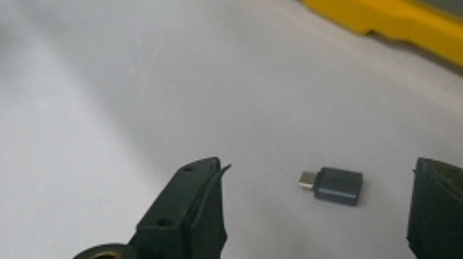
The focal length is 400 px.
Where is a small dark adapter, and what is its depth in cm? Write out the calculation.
Location: (336, 183)
Edges: (327, 199), (333, 168)
Apparent span = sqrt((333 - 327)**2 + (199 - 168)**2) = 32 px
True span ~ 1.4 cm
Distance = focal length * true span / apparent span = 400 * 1.4 / 32 = 17.5 cm
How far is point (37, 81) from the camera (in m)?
0.258
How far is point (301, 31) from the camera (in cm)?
25.0
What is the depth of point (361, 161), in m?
0.182
